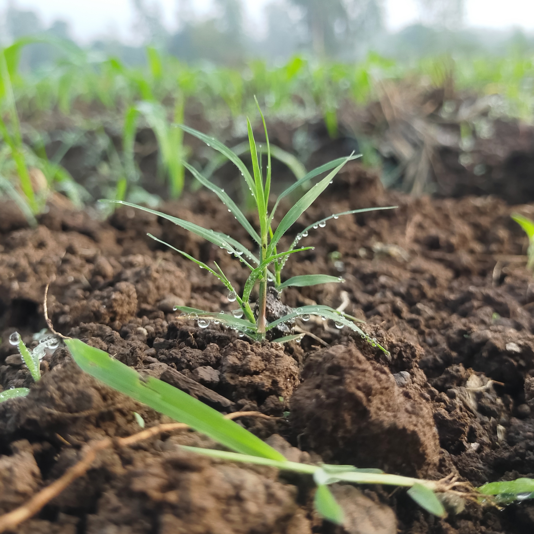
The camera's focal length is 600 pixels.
Can you estimate how long the dirt clump at (362,415) is in centimeters?
3.9 cm.
Does the width of the young seedling at (264,243) exceed 11 cm?
Nope.
Give me the range from the camera to the young seedling at (264,243). [centimeters]
16.5 cm.
